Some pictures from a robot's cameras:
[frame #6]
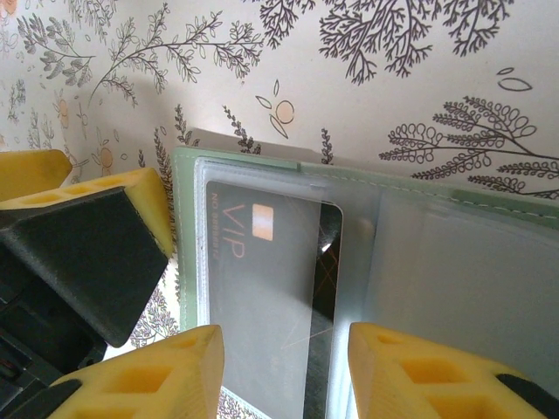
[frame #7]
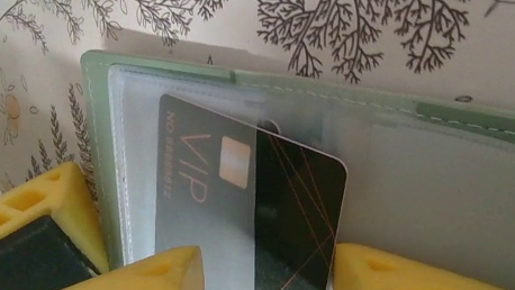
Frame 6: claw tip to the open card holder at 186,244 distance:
72 mm
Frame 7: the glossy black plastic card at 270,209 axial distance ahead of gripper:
16 mm
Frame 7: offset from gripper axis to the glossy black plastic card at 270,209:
Right 1 mm and up 2 mm
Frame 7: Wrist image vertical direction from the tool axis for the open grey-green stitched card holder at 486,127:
Up
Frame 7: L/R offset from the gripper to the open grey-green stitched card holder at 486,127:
Right 39 mm
